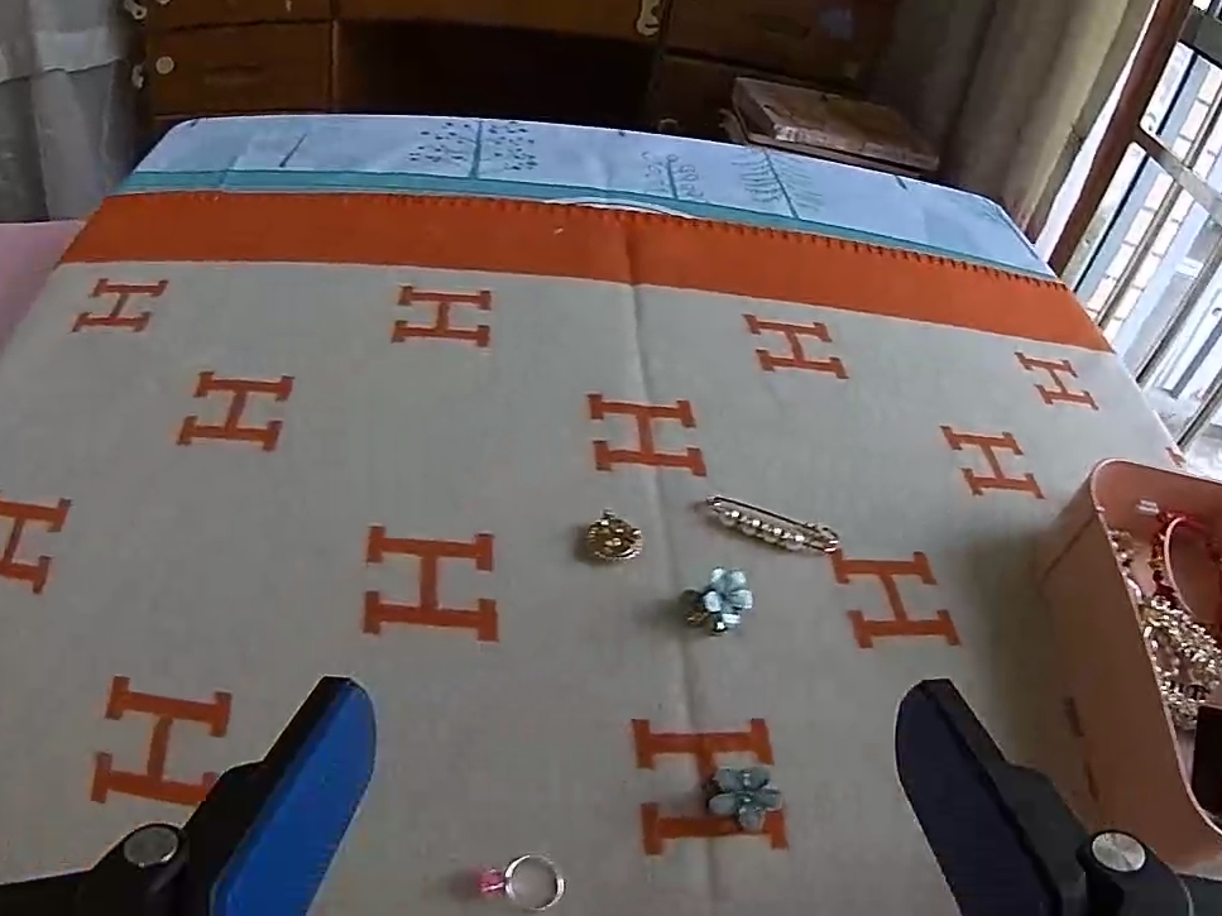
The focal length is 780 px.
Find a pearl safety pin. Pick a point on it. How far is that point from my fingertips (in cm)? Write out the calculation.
Where the fingertips would meet: pixel (624, 688), depth: about 13.1 cm
Pearl safety pin: pixel (767, 526), depth: about 29.3 cm
Forward = object depth - fingertip depth = 29.3 - 13.1 = 16.2 cm
Right of the fingertips: about 5.4 cm
Down from the fingertips: about -1.9 cm
Total distance = sqrt(forward^2 + right^2 + down^2) = sqrt(16.2^2 + 5.4^2 + (-1.9)^2) = 17.2 cm
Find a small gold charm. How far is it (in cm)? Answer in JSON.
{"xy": [613, 537], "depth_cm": 27.9}
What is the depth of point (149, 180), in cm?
40.9
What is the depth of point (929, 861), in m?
0.218
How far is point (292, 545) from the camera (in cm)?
25.9
